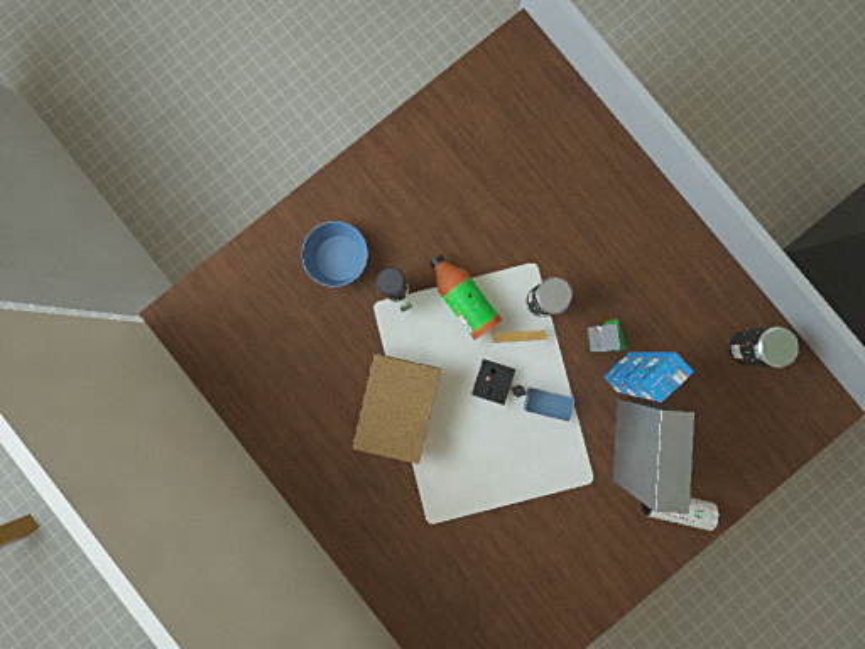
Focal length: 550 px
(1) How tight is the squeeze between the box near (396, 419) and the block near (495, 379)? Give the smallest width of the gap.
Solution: 7 centimetres
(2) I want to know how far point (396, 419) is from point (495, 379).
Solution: 21 centimetres
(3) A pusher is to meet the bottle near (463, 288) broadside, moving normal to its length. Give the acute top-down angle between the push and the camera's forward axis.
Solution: 54°
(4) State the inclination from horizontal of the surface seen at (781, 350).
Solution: 0°
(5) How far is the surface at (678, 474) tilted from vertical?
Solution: 90°
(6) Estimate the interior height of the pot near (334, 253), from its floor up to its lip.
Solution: 5 centimetres
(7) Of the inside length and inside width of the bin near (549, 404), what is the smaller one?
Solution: 4 centimetres
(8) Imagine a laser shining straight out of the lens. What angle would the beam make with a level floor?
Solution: 87°
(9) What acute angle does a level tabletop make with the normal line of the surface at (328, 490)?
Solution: 90°
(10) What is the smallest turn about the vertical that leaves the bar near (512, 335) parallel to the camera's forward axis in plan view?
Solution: 88°
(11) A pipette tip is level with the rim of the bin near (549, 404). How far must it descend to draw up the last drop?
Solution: 2 centimetres
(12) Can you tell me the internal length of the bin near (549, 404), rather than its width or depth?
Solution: 9 centimetres
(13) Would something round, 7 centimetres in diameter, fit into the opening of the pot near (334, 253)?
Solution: yes
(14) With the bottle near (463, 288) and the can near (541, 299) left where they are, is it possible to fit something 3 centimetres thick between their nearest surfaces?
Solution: yes
